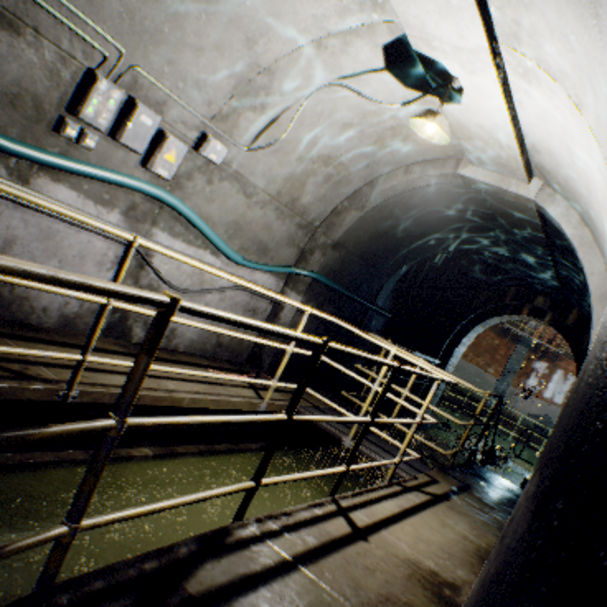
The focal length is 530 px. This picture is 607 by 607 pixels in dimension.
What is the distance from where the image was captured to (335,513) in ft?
12.8

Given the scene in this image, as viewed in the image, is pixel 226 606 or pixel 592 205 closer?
pixel 226 606

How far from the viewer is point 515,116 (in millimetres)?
5247

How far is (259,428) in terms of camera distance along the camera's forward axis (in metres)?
6.86

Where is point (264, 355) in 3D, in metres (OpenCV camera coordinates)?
(-0.55, 0.83, 8.00)

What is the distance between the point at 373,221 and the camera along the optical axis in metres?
8.58

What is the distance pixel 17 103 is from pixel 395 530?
4.43 m

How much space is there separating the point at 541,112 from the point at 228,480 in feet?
16.5

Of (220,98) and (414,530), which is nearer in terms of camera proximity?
(414,530)

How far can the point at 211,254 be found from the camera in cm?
673

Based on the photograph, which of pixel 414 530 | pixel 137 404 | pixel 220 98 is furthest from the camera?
pixel 220 98

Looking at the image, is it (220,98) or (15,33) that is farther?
(220,98)

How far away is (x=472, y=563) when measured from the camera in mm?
4056

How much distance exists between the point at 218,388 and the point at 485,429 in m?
4.78

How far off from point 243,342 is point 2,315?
10.8 ft

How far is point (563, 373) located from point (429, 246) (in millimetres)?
19278

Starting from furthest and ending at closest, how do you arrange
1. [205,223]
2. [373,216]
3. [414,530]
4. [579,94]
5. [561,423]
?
[373,216] → [205,223] → [414,530] → [579,94] → [561,423]

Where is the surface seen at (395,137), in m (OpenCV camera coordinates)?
(1.17, -1.98, 6.78)

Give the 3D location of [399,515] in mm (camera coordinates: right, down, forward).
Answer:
(866, 1918, 4456)

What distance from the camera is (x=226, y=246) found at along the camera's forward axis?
666cm

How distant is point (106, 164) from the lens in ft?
17.5

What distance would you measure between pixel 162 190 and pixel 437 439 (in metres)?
11.1

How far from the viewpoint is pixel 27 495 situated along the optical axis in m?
4.15
